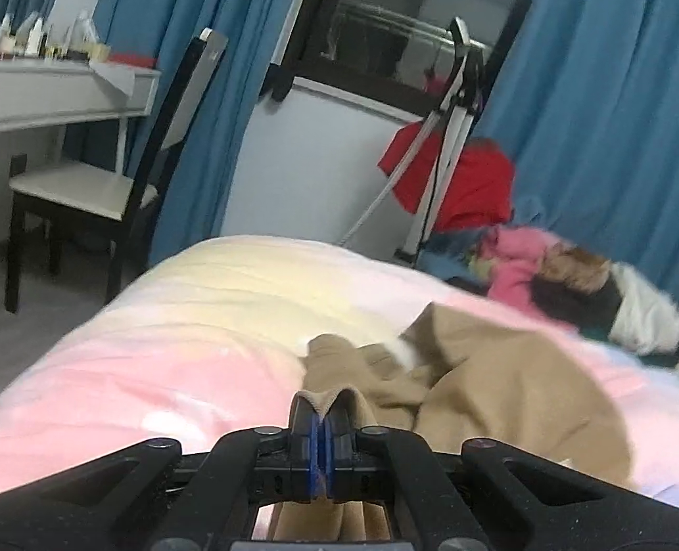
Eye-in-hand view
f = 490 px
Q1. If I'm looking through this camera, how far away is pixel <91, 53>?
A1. Close to 126.6cm.

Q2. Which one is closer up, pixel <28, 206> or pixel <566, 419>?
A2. Should be pixel <566, 419>.

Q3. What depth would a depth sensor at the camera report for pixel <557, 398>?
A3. 34.5cm or so.

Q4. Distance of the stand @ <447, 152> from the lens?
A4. Roughly 110.8cm.

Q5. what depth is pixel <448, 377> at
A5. 35.7cm or so.

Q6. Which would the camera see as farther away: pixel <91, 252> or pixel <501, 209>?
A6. Pixel <91, 252>, I'd say.

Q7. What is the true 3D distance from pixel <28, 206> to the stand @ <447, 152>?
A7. ~111.5cm

